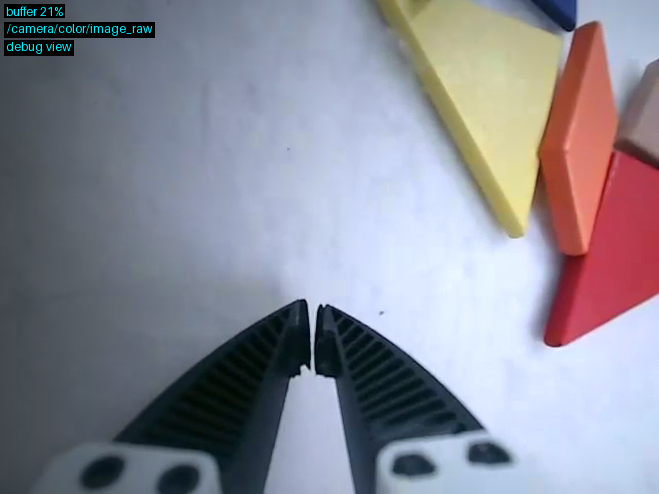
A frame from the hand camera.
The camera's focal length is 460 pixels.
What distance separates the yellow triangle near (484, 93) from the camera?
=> 15.0 centimeters
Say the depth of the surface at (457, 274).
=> 15.2 centimeters
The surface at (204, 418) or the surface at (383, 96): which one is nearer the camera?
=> the surface at (204, 418)
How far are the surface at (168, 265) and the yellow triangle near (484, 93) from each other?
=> 11.2 centimeters
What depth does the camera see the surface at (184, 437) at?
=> 8.2 centimeters
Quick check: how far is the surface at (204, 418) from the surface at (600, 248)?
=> 13.9 centimeters
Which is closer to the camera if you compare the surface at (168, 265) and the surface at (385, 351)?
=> the surface at (385, 351)
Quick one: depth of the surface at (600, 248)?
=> 15.9 centimeters
